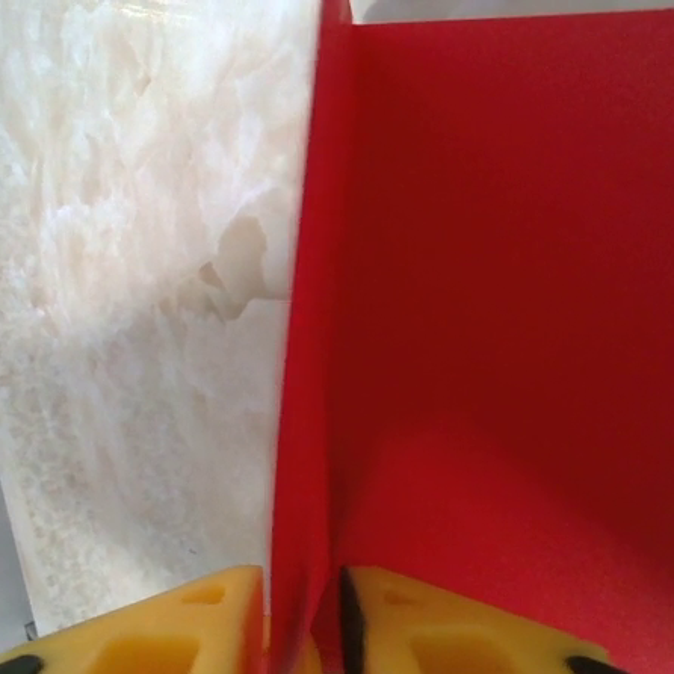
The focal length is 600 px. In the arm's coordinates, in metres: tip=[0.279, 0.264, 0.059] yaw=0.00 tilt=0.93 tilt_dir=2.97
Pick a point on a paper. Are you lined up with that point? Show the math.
Paper: at (544, 333)
Going straight down, the gripper lands at: (473, 508)
Offset right in the picture ≈ 0.008 m
Offset up in the picture ≈ 0.036 m
Picture right, in the arm's axes = (cos(yaw), sin(yaw)) = (cos(0.00), sin(0.00)) = (1.000, 0.000)
Picture up, in the arm's axes = (-sin(yaw), cos(yaw)) = (0.000, 1.000)
Move = offset right * picture right + offset up * picture up = 0.008 * (1.000, 0.000) + 0.036 * (0.000, 1.000) = (0.008, 0.036) m
Goal = tip + move = (0.279, 0.264) + (0.008, 0.036) = (0.287, 0.300) m
Distance to move = sqrt(0.008^2 + 0.036^2) = 0.037 m
Lined up (within 0.02 m)? 0.037 >= 0.02, so no
